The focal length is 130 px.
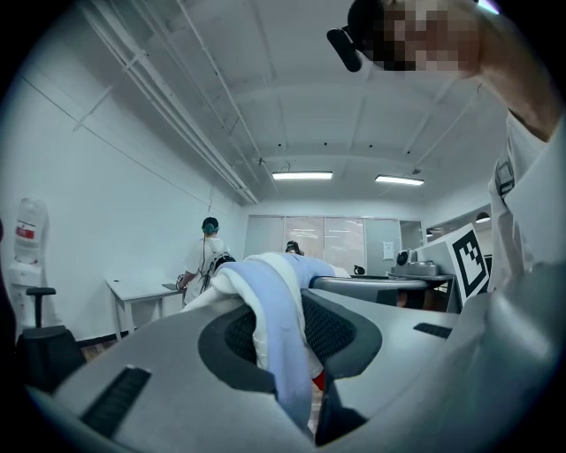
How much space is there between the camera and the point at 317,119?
6.614 feet

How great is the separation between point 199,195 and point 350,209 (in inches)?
135.95

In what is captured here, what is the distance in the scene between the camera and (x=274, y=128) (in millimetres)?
2296

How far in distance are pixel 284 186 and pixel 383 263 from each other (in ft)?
10.85

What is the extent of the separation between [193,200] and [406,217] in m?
5.06

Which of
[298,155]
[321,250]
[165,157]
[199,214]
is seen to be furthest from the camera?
[321,250]

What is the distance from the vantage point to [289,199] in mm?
3555

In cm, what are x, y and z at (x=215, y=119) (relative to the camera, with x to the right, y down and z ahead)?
(-129.7, -200.9, 198.3)

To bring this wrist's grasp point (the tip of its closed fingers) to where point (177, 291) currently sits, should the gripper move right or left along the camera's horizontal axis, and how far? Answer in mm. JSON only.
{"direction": "left", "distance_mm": 1140}

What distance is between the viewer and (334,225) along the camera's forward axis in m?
3.25

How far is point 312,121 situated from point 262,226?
8.726 feet

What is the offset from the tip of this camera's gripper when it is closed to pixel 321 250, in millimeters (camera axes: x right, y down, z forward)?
(914, 570, 3038)

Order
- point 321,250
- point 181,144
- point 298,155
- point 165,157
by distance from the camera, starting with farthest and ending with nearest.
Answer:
point 321,250 > point 298,155 > point 181,144 > point 165,157

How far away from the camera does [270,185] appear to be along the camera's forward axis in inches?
146.84

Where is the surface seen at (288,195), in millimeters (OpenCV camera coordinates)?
(141, -826, 3586)

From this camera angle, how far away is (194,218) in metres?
2.04

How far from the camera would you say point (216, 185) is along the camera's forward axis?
8.526 feet

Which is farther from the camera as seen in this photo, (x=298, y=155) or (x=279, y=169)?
(x=279, y=169)

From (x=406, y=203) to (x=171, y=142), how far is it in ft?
17.86

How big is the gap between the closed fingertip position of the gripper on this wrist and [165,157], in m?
2.30

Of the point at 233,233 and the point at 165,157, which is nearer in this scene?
the point at 165,157

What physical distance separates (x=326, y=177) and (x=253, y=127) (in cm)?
175.5

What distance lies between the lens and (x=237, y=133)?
238.0 cm

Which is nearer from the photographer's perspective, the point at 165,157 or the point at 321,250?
the point at 165,157

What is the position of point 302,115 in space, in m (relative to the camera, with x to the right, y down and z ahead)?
(0.329, -1.963, 1.976)

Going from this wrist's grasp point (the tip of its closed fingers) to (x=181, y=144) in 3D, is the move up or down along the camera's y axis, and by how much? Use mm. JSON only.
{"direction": "up", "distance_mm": 1324}

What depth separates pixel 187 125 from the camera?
120.5 cm
